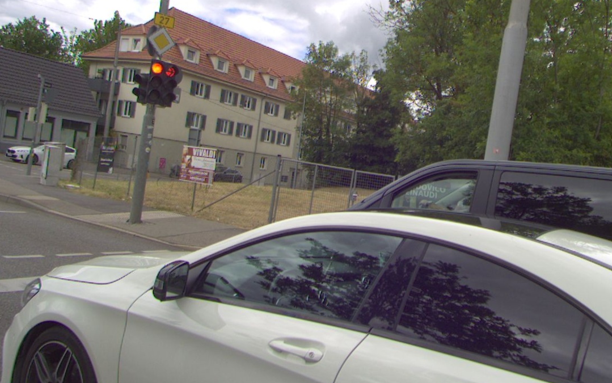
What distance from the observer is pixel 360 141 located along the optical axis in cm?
4455

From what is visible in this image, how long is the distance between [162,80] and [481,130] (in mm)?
43374

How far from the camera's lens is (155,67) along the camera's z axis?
163ft

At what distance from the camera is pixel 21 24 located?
51.7 m

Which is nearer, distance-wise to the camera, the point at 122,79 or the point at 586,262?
the point at 586,262

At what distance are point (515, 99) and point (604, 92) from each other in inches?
147

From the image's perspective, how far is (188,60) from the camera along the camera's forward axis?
2086 inches

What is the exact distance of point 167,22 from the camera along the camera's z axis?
1161 cm

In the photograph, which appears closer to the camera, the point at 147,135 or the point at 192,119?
the point at 147,135

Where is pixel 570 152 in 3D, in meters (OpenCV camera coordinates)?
(5.53, -0.77, 11.17)

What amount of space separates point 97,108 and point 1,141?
37.3ft

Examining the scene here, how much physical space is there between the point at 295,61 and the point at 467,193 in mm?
67266

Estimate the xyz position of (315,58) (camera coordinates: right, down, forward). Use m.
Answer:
(0.80, -10.00, 43.51)

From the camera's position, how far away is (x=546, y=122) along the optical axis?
34.1 feet

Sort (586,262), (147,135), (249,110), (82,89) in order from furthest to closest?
(249,110), (147,135), (82,89), (586,262)

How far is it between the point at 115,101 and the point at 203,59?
8957mm

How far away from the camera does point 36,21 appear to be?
170 ft

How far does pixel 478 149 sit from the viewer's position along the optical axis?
33.4 ft

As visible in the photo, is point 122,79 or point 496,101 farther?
point 122,79

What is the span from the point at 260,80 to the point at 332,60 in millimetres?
20100

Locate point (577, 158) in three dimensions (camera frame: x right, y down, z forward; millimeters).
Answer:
(5231, -616, 10307)

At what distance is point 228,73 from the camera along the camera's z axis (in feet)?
187

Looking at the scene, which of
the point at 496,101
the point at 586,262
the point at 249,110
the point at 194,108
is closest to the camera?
the point at 586,262
